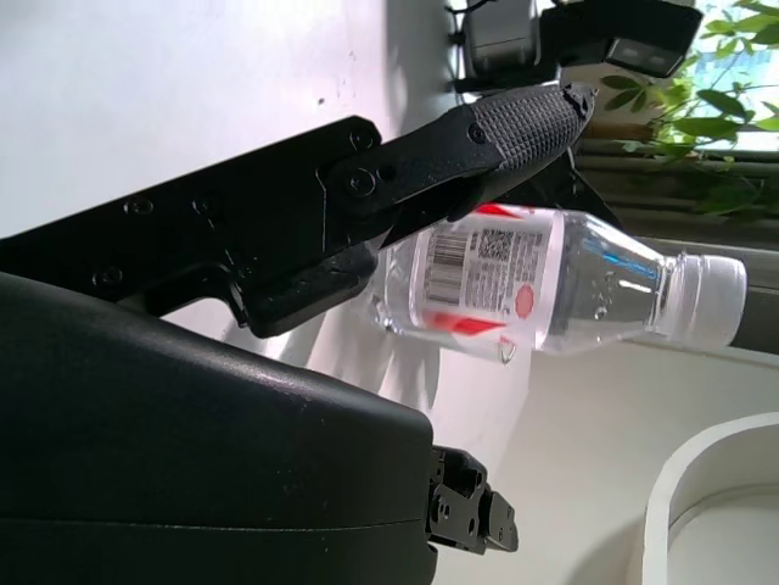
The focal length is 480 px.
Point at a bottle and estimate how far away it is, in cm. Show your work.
Pixel: (548, 282)
Edge pixels: (556, 353), (569, 211)
Size in pixels = √((569 − 556)² + (353 − 211)²) = 143 px
Actual size ≈ 4.9 cm
Depth = focal length × actual size ÷ size in pixels = 480 × 4.9 ÷ 143 = 16.4 cm
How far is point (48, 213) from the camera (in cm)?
11.5
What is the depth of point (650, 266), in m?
0.159
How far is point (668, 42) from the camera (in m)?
0.302
